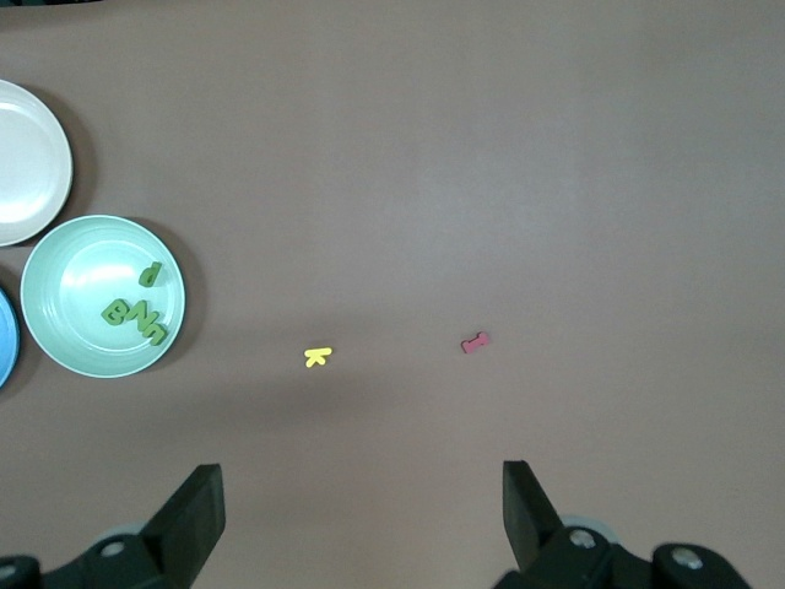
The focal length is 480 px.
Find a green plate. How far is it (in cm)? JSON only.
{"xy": [88, 264], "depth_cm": 58.7}
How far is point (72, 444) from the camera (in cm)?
61.1
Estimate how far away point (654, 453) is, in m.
0.62
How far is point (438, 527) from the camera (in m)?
0.62
